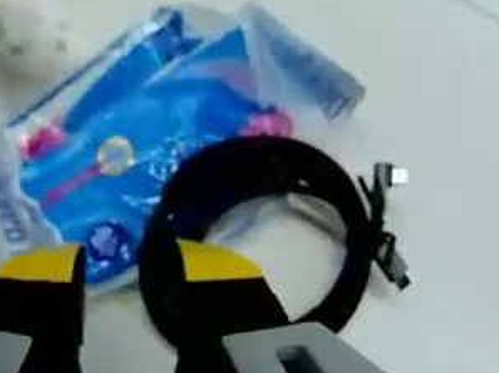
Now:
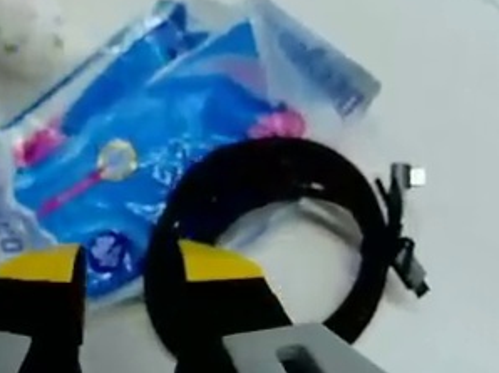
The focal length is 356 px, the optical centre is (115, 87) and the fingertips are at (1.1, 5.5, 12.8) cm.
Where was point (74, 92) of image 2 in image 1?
[76, 93]
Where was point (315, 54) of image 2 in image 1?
[304, 60]
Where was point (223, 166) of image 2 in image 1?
[215, 163]
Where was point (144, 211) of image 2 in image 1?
[140, 203]
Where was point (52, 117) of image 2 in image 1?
[55, 116]
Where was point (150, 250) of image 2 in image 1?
[146, 241]
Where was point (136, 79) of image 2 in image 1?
[135, 81]
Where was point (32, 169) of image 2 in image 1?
[36, 163]
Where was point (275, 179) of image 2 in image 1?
[263, 175]
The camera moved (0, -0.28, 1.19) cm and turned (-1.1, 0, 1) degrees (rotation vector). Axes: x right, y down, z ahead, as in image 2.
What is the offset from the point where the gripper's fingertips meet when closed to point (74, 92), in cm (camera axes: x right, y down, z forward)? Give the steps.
Match in image 1: (76, 93)
Lens distortion: small
Without the rotation = (76, 93) rotated by (1.1, 0, -1) degrees = (76, 87)
Disparity in y = 87 - 92 = -5 px, too small to triangulate
Depth: about 18.8 cm
Right of the camera = (x - centre x) * depth / focal length = (74 - 115) * 18.8 / 356 = -2.2 cm
Down from the camera = (y - centre y) * depth / focal length = (92 - 87) * 18.8 / 356 = 0.3 cm
Offset = (right, down, depth) - fingertips = (-2.2, 0.3, 18.8) - (1.1, 5.5, 12.8) = (-3.3, -5.2, 6.0) cm
Between the fingers? no
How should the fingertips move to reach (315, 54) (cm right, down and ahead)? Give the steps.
Match in image 1: (304, 60)
Lens distortion: too large to triangulate
Depth: about 15.9 cm
Right of the camera: about 10.1 cm
Down from the camera: about -1.7 cm
Offset = (right, down, depth) - fingertips = (10.1, -1.7, 15.9) - (1.1, 5.5, 12.8) = (9.0, -7.2, 3.1) cm
Between the fingers? no
